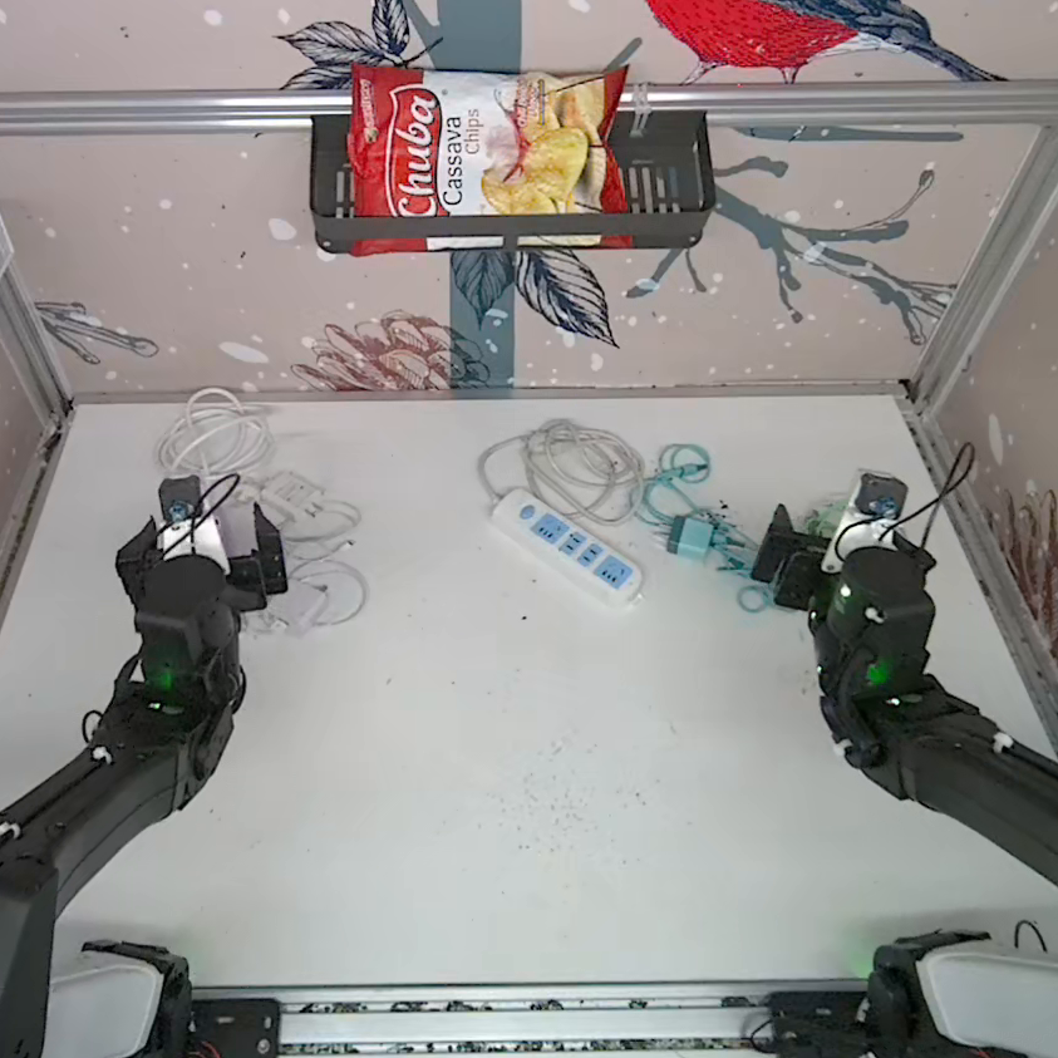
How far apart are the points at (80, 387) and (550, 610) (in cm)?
73.9
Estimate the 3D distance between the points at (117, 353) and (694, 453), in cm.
78.5
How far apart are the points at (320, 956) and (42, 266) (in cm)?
85.2
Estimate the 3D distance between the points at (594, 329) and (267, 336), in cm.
44.2
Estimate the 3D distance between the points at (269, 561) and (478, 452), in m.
0.430
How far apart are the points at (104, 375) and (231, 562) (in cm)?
60.8
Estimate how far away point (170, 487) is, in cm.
73.9
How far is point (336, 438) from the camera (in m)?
1.205
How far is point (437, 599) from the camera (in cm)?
103.9
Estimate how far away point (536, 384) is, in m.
1.289
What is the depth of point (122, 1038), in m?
0.606
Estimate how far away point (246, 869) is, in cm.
87.4
